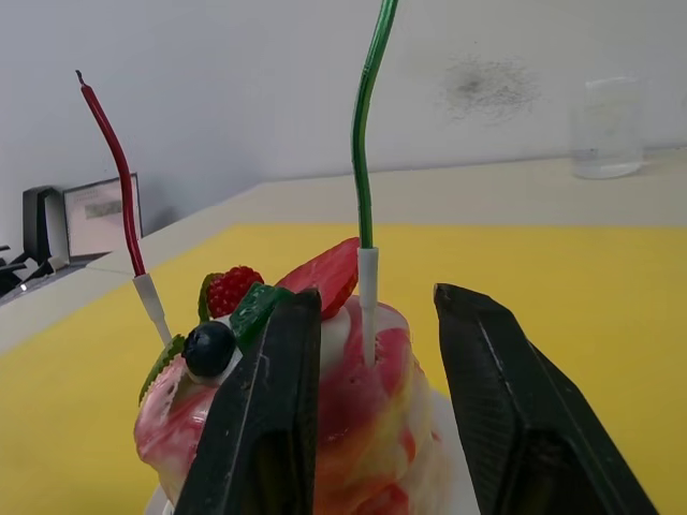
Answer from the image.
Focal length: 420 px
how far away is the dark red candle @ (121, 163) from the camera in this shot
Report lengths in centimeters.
It's roughly 14.3 cm from the lens.
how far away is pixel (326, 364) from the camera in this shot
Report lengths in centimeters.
It's roughly 10.6 cm from the lens.
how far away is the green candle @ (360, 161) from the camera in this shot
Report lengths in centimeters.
It's roughly 10.8 cm from the lens.
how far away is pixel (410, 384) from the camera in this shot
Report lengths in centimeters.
It's roughly 11.4 cm from the lens.
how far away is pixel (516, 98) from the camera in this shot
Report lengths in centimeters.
It's roughly 55.0 cm from the lens.
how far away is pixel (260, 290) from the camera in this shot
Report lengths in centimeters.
It's roughly 11.5 cm from the lens.
